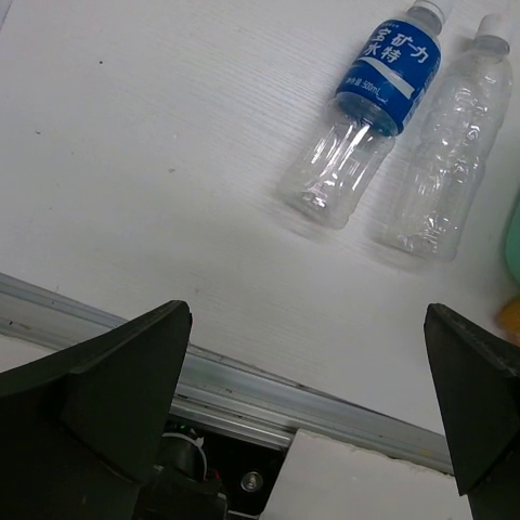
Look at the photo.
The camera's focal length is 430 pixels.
[request] As pictured, is the white-blue label to the right or the left of the gripper fingers?
[reply] Right.
[request] In this photo, is the blue-label bottle on the left or the right side of the gripper?
[reply] Right.
